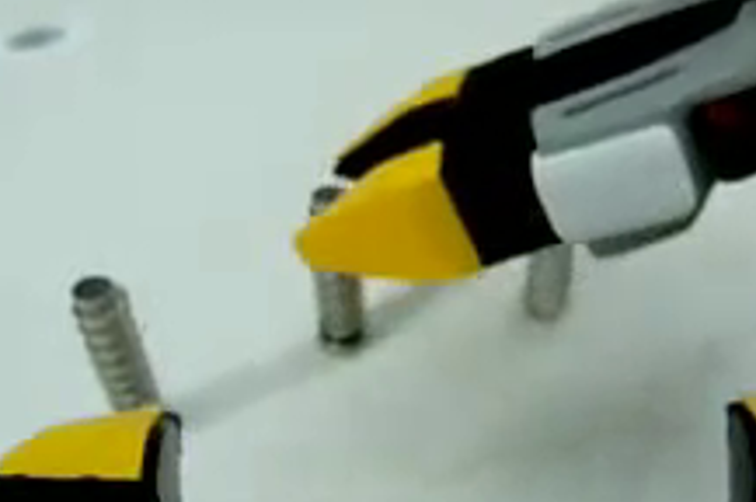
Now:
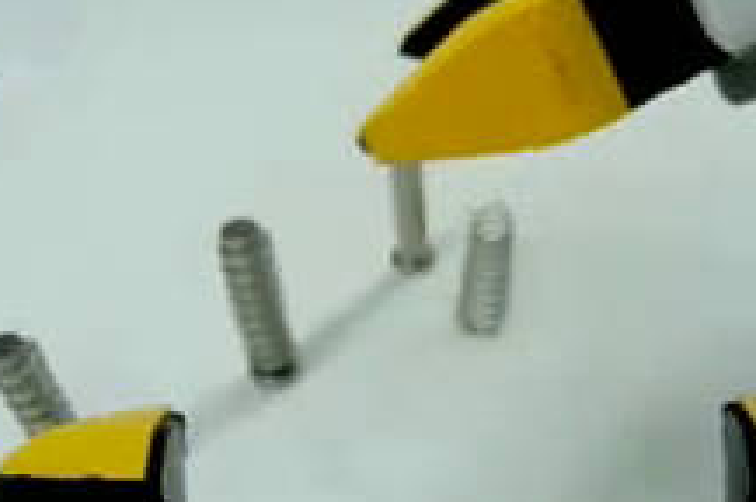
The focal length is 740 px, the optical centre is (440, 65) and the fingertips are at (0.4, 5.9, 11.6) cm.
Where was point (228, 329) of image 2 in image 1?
[304, 290]
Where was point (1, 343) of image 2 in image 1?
[88, 285]
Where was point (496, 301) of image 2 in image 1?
[560, 290]
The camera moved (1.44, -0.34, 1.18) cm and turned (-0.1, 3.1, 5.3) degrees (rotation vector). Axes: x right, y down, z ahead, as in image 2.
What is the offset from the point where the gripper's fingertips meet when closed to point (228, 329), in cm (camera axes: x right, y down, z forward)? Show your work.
Same point in image 1: (304, 290)
Lens distortion: too large to triangulate
Estimated depth ≈ 23.4 cm
Right of the camera ≈ -7.2 cm
Down from the camera ≈ 9.0 cm
Offset = (right, down, depth) - fingertips = (-7.2, 9.0, 23.4) - (0.4, 5.9, 11.6) = (-7.6, 3.1, 11.8) cm
Would closing now pinch that exact spot? no
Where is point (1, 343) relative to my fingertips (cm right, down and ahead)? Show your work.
Same point in image 1: (88, 285)
Lens distortion: too large to triangulate
Estimated depth ≈ 15.0 cm
Right of the camera ≈ -10.8 cm
Down from the camera ≈ 6.8 cm
Offset = (right, down, depth) - fingertips = (-10.8, 6.8, 15.0) - (0.4, 5.9, 11.6) = (-11.2, 0.9, 3.4) cm
Would closing now pinch that exact spot? no
